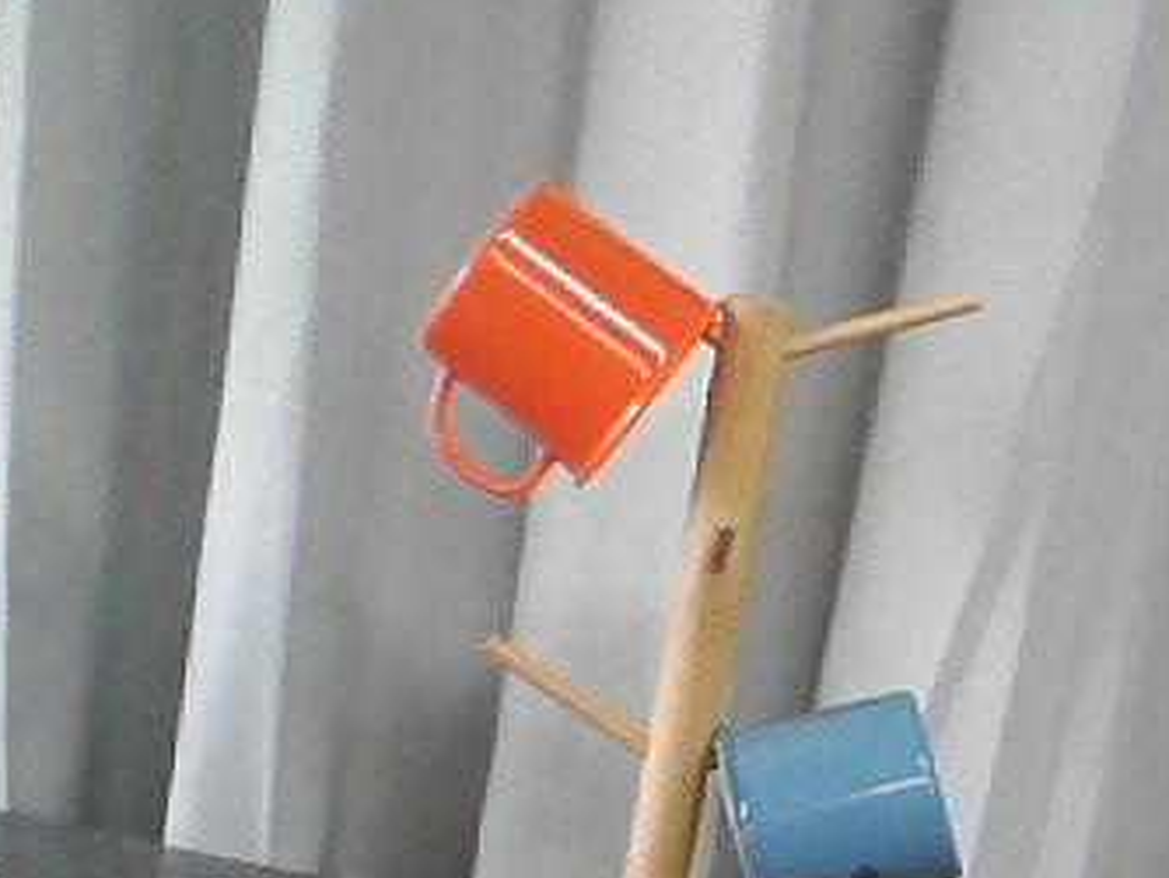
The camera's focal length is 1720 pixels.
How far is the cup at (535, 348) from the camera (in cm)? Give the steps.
Real size ≈ 6.7 cm
Opposite edges: (449, 284), (631, 420)
Size in pixels = sqrt((631 - 449)^2 + (420 - 284)^2) = 227 px
Depth = focal length * real size / size in pixels = 1720 * 6.7 / 227 = 50.8 cm
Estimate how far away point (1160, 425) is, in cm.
68.0
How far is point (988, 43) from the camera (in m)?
0.65
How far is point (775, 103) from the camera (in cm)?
65.1
